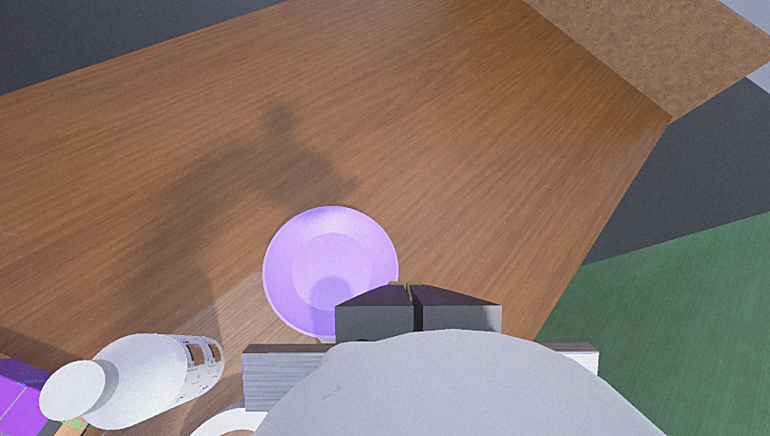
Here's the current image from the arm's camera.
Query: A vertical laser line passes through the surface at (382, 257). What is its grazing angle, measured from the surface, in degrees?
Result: Roughly 58°.
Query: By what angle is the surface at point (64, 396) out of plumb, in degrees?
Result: Roughly 90°.
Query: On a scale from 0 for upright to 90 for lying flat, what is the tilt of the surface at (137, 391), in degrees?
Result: Roughly 27°.
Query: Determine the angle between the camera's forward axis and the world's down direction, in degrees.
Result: Roughly 26°.
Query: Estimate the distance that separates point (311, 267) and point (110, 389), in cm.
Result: Roughly 22.9 centimetres.
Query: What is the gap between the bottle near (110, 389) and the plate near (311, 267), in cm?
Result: Roughly 6.8 centimetres.
